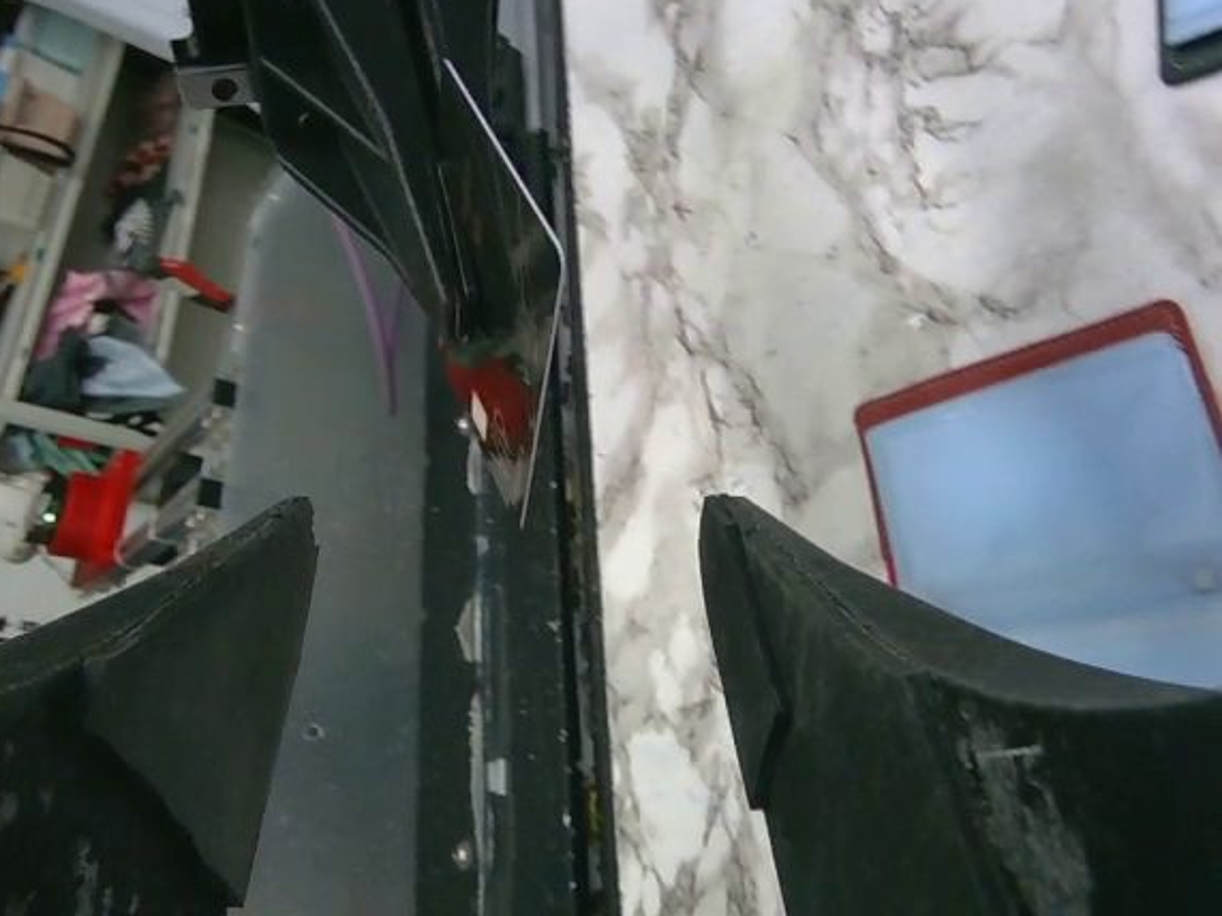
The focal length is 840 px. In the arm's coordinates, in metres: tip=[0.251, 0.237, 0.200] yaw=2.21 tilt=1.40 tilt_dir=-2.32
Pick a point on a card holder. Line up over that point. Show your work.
Card holder: at (1182, 50)
Spot straight below the gripper: (975, 641)
Gap right in the picture ≈ 0.107 m
Gap up in the picture ≈ 0.162 m
Picture right, in the arm's axes = (cos(yaw), sin(yaw)) = (cos(2.21), sin(2.21)) = (-0.597, 0.803)
Picture up, in the arm's axes = (-sin(yaw), cos(yaw)) = (-0.803, -0.597)
Move = gap right * picture right + gap up * picture up = 0.107 * (-0.597, 0.803) + 0.162 * (-0.803, -0.597) = (-0.194, -0.011) m
New position = tip + move = (0.251, 0.237) + (-0.194, -0.011) = (0.057, 0.226) m
Distance to move = sqrt((-0.194)^2 + (-0.011)^2) = 0.194 m
Lined up already (within 0.02 m)? 0.194 >= 0.02, so no
